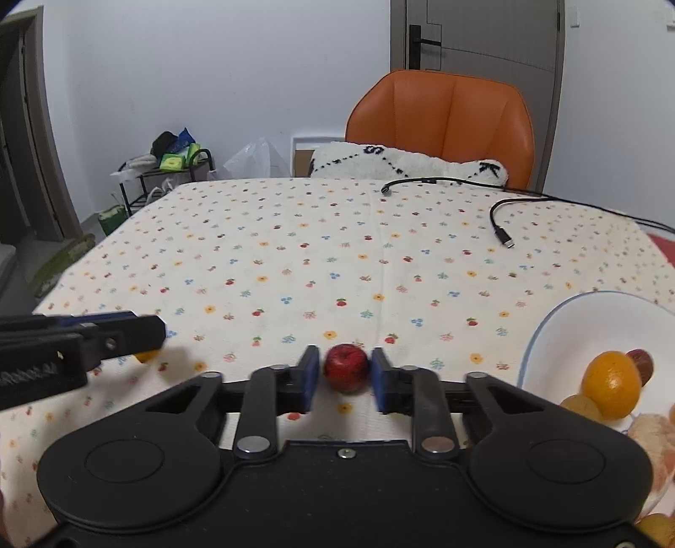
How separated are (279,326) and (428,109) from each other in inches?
29.11

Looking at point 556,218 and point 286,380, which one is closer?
point 286,380

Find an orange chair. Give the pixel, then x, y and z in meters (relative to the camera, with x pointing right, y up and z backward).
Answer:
(439, 113), at (0.237, 0.425, -0.711)

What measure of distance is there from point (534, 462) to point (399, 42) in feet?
5.32

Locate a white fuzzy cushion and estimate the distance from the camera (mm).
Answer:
[404, 162], 691 mm

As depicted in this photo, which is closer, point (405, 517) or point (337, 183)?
point (405, 517)

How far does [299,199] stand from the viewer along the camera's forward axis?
14.05 inches

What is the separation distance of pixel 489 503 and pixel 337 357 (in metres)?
0.12

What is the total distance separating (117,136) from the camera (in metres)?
1.57

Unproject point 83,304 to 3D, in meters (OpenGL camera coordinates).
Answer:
(-0.238, -0.023, -0.210)

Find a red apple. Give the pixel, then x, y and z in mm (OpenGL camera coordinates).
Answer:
[346, 367], at (-1, -43, -150)

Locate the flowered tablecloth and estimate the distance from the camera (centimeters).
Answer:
(295, 252), 26.7 centimeters

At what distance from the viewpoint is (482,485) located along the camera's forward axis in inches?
1.66

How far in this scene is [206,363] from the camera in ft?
0.56

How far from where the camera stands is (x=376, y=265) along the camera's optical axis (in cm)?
24.9

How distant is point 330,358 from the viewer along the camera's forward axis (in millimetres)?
155

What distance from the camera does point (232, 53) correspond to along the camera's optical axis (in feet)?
4.15

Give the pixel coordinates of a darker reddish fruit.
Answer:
(643, 364)

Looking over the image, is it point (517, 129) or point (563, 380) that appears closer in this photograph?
point (563, 380)

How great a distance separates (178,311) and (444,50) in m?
1.57

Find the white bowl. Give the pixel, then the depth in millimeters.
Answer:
(544,333), 136 millimeters

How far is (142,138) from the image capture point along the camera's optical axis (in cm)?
157.9

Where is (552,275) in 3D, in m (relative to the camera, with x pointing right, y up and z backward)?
(0.179, 0.002, -0.234)
